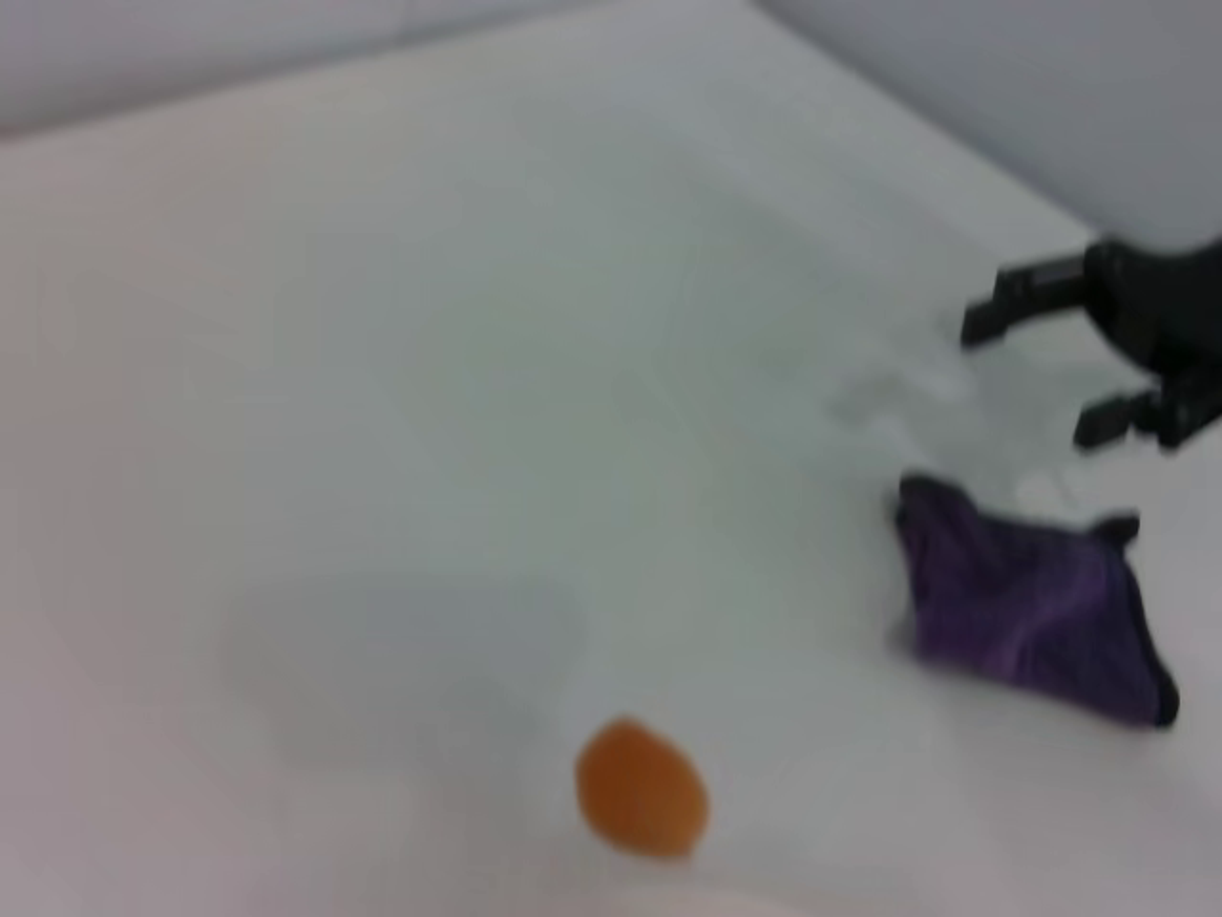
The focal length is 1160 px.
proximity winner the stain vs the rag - The stain
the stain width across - 41mm
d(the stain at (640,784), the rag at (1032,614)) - 183mm
